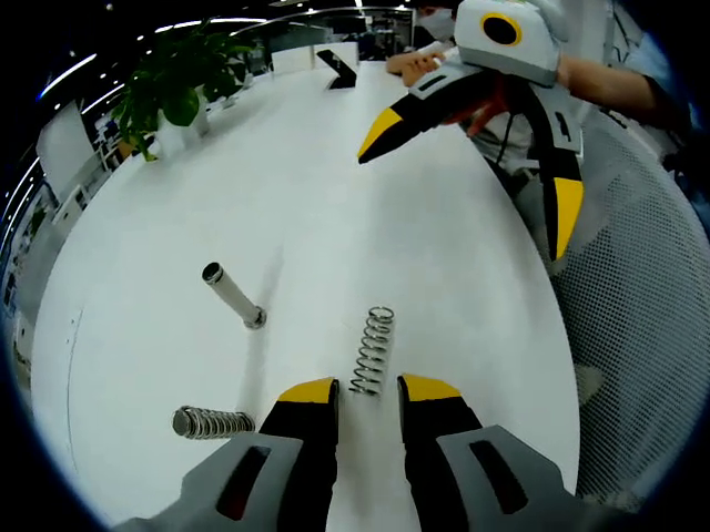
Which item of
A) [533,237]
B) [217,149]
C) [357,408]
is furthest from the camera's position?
[217,149]

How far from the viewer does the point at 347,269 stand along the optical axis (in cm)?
17.1

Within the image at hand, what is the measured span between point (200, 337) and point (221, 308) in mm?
29

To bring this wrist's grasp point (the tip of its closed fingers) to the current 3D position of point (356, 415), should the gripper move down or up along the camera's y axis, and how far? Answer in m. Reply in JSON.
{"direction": "down", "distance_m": 0.023}

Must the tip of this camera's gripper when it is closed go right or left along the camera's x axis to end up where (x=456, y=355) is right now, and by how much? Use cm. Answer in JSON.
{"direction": "right", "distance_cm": 5.4}

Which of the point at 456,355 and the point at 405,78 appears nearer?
the point at 456,355

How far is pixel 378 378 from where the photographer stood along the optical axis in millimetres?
127

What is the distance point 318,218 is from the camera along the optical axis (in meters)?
0.202

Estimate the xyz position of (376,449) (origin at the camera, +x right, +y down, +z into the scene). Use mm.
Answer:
(6, 100, 103)

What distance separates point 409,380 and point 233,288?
0.335ft

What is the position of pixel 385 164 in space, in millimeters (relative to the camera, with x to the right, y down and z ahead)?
(24, -121, 252)

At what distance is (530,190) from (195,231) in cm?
36.4

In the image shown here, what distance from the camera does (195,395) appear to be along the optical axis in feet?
0.376

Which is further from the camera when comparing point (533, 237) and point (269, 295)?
point (533, 237)

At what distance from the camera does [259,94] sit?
58.7cm

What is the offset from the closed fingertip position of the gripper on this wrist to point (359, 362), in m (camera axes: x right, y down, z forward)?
(-0.006, -0.003, 0.017)

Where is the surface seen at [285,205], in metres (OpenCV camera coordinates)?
(-0.077, -0.063, 0.215)

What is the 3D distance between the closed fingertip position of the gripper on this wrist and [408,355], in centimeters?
3.1

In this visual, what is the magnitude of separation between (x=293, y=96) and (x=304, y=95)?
0.114ft

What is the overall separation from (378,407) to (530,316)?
128 mm

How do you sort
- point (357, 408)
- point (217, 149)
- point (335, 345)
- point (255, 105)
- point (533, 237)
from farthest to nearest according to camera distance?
point (255, 105)
point (217, 149)
point (533, 237)
point (335, 345)
point (357, 408)

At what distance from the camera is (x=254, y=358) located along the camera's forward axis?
5.25 inches

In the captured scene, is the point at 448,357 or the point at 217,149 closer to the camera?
the point at 448,357

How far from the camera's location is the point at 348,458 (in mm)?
100

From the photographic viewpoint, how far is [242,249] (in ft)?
0.607

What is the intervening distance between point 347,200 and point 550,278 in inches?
8.26

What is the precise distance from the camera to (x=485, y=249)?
7.09 inches
